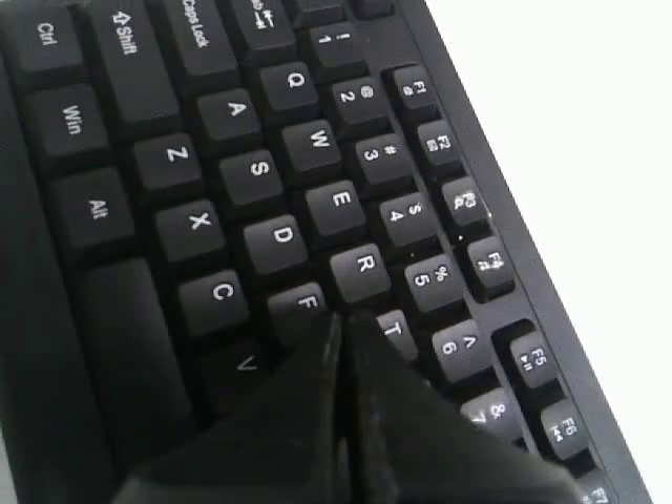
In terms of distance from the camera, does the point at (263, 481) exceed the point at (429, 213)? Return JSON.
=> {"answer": false}
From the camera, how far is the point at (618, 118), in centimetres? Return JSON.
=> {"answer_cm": 21.1}
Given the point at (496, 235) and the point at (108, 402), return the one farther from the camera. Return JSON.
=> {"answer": "point at (496, 235)"}
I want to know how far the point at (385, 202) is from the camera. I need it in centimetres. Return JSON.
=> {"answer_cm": 14.5}
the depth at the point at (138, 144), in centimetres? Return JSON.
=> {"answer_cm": 13.2}
